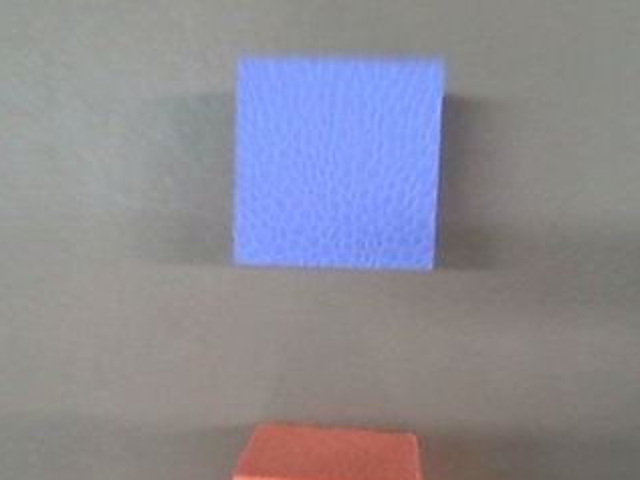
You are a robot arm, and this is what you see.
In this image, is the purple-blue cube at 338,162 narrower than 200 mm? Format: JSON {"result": true}
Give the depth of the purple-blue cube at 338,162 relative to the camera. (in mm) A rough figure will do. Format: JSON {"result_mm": 232}
